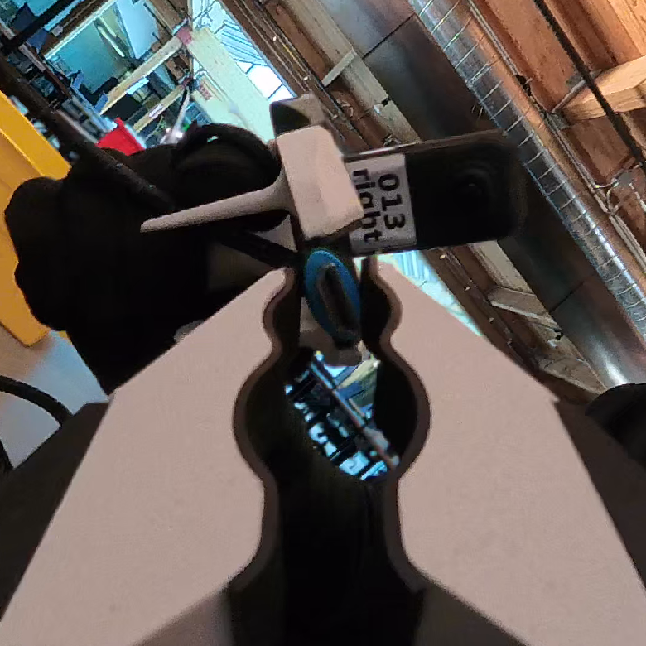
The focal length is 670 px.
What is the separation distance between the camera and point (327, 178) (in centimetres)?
16.6

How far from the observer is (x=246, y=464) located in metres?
0.084

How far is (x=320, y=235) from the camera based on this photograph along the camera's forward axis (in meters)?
0.143

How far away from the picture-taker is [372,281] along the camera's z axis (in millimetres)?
123

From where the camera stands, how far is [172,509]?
0.254ft

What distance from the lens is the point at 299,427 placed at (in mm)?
442
